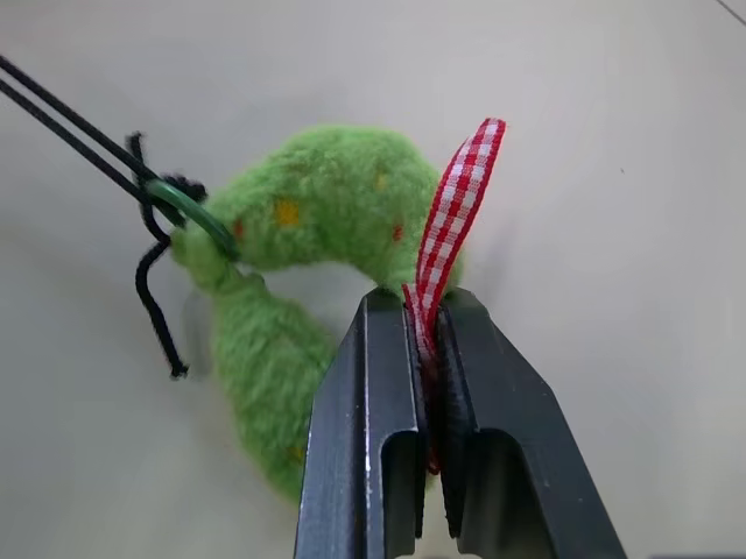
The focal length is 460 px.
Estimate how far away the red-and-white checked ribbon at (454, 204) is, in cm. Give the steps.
Actual size ≈ 3.6 cm
Opposite edges: (416, 338), (475, 132)
Apparent size = √((475 − 416)² + (338 − 132)²) = 214 px
Distance = focal length × actual size ÷ apparent size = 460 × 3.6 ÷ 214 = 7.7 cm
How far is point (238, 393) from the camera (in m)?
0.09
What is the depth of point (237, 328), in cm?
8.9
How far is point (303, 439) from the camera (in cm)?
8.1
